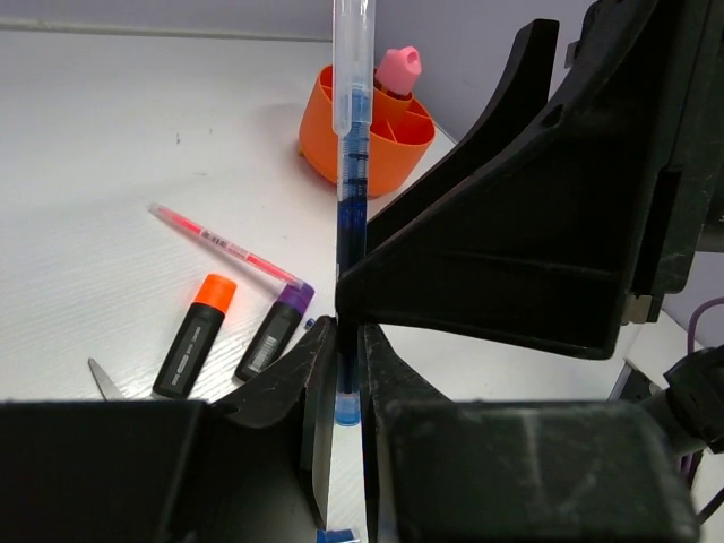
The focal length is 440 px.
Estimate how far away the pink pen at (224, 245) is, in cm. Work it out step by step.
Actual size: about 15.4 cm
Endpoints: (149, 206), (301, 286)
Size in the image = sqrt((301 - 149)^2 + (286 - 206)^2) = 172 px
Distance from the camera = focal length * actual size / size in the image = 440 * 15.4 / 172 = 39.4 cm
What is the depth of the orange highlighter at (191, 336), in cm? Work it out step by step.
Actual size: about 2.6 cm
Endpoints: (179, 330), (212, 346)
Size in the image = sqrt((212 - 179)^2 + (346 - 330)^2) = 37 px
Distance from the camera = focal length * actual size / size in the image = 440 * 2.6 / 37 = 30.9 cm
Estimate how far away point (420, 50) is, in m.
0.816
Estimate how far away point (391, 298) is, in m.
0.132
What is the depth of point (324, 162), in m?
0.492
